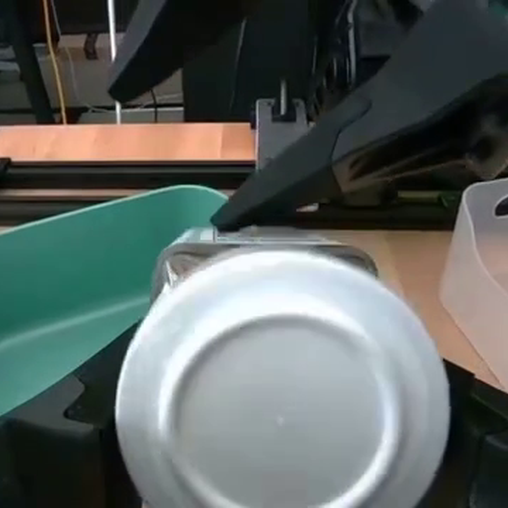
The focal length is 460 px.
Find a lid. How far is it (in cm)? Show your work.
Location: (284, 388)
Edge pixels: (120, 379), (444, 377)
Size in pixels = √((444 − 120)² + (379 − 377)²) = 324 px
Physical size ≈ 4.3 cm
Distance = focal length × physical size ÷ size in pixels = 460 × 4.3 ÷ 324 = 6.1 cm
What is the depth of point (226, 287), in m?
0.062
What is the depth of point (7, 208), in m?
0.407
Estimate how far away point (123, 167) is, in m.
0.446
